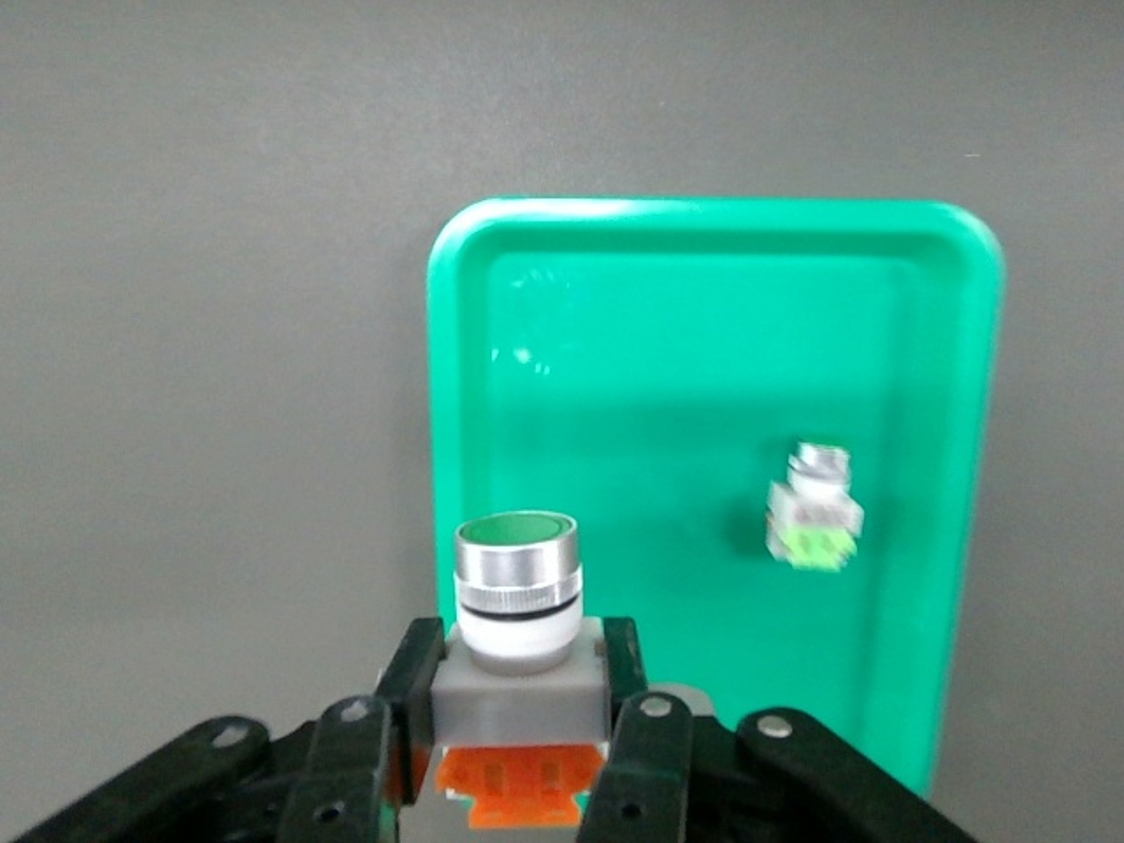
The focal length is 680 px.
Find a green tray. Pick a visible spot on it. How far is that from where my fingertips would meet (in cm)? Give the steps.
Where the fingertips would meet: at (524, 686), depth ≈ 16.4 cm
Green tray: at (638, 355), depth ≈ 35.0 cm
Ahead = object depth − fingertip depth = 35.0 − 16.4 = 18.6 cm
Right of the fingertips ≈ 4.7 cm
Down from the fingertips ≈ -10.0 cm
Distance = √(ahead² + right² + down²) = √(18.6² + 4.7² + (-10.0)²) = 21.6 cm
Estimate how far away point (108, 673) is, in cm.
39.9
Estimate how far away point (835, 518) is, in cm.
33.8
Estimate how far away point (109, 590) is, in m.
0.39
